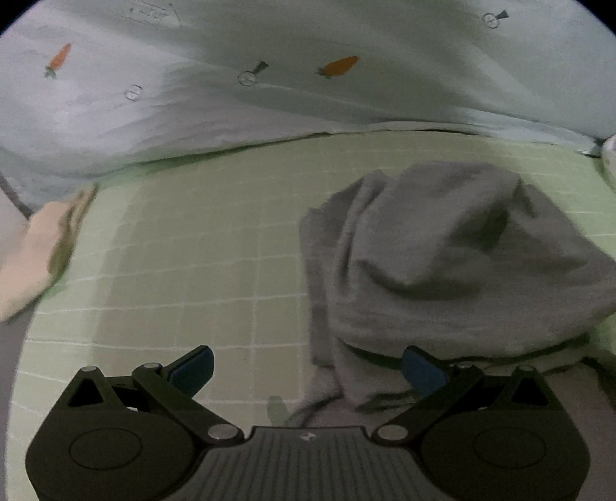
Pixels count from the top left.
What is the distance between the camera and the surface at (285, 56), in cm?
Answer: about 32.0 cm
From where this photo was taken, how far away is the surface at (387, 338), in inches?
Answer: about 6.6 in
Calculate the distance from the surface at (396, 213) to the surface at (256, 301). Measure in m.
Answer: about 0.137 m
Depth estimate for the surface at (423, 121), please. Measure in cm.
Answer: about 40.3 cm
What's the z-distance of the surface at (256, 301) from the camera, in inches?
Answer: about 9.7 in
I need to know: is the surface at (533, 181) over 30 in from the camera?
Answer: no
